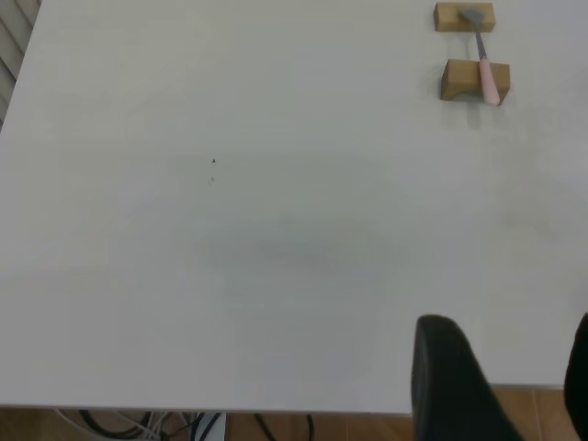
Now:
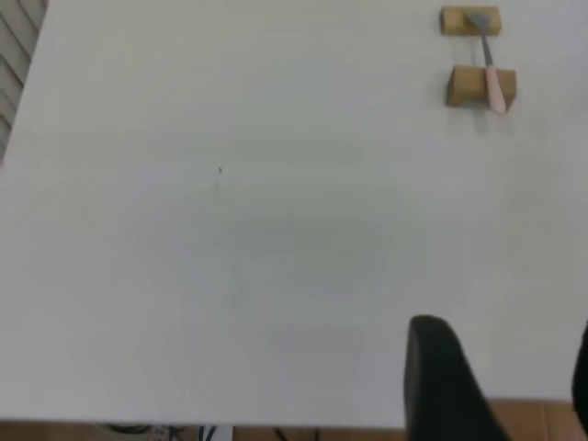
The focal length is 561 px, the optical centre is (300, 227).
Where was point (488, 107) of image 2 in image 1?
[482, 100]
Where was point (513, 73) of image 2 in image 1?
[506, 66]
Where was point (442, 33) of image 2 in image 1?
[436, 29]
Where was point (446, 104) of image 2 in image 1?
[440, 97]
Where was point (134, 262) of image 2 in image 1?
[130, 252]
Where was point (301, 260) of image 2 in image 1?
[298, 250]
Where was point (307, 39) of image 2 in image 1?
[303, 34]
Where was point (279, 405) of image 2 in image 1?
[277, 393]
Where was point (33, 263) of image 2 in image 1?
[28, 253]
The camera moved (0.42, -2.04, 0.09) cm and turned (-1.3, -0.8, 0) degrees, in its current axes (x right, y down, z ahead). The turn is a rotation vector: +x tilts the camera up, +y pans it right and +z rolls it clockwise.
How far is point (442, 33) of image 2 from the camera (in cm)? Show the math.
Match in image 1: (436, 29)
Lens distortion: small
With the camera's turn undone = (436, 29) rotated by (1.3, 0.8, 0) degrees = (445, 14)
Parallax in y = 14 - 33 = -19 px
Pixels from centre = 14 - 227 = -213 px
Depth = (focal length * move down - pixels from centre * move ahead) / parallax = (561 * (-2.04) - (-213) * 0.09) / (-19) = (-1144.44 - (-19.17)) / (-19) = -1125.27 / (-19) = 59.2 cm
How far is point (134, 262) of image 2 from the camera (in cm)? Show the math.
Match in image 1: (130, 252)
Lens distortion: small
With the camera's turn undone = (130, 252) rotated by (1.3, 0.8, 0) degrees = (139, 239)
Parallax in y = 239 - 262 = -23 px
Pixels from centre = 239 - 227 = 12 px
Depth = (focal length * move down - pixels from centre * move ahead) / parallax = (561 * (-2.04) - 12 * 0.09) / (-23) = (-1144.44 - 1.08) / (-23) = -1145.52 / (-23) = 49.8 cm
